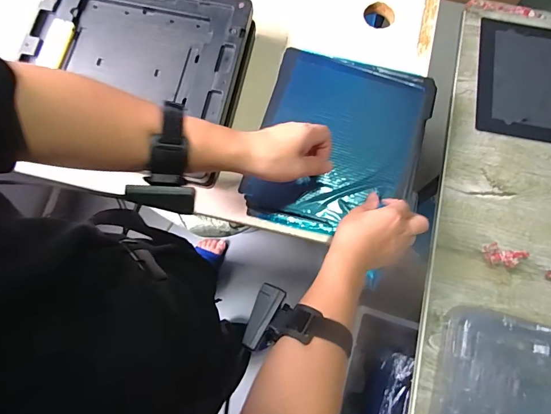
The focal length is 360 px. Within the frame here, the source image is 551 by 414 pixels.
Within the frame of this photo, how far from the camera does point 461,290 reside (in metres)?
0.536

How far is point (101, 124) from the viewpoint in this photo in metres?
0.320

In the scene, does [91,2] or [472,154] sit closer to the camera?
[91,2]

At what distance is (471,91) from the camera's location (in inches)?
24.02

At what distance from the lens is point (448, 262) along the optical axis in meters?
0.546

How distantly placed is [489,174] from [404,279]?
676mm

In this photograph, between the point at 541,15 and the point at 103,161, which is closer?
the point at 103,161

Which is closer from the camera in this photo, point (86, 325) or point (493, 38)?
point (86, 325)

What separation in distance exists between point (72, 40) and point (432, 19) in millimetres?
551

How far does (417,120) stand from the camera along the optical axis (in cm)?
50.8

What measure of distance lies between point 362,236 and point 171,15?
411 mm

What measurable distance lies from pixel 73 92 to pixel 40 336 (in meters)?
0.238

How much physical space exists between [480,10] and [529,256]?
1.511 ft

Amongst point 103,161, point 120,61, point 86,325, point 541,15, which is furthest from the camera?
point 541,15

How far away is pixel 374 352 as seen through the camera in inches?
43.32

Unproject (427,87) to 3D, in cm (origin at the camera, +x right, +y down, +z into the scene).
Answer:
(23.0, -18.1, 52.2)

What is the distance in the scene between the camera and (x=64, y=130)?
0.313 meters

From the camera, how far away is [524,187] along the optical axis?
0.567 meters

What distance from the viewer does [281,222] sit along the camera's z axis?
1.683ft

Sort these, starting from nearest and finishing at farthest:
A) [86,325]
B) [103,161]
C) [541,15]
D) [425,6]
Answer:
1. [103,161]
2. [86,325]
3. [425,6]
4. [541,15]

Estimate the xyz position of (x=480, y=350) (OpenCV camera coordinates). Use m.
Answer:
(0.267, 0.186, 0.453)

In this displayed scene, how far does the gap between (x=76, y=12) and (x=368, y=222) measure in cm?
50.0

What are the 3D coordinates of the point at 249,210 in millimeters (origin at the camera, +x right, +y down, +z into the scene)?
(-36, 5, 515)
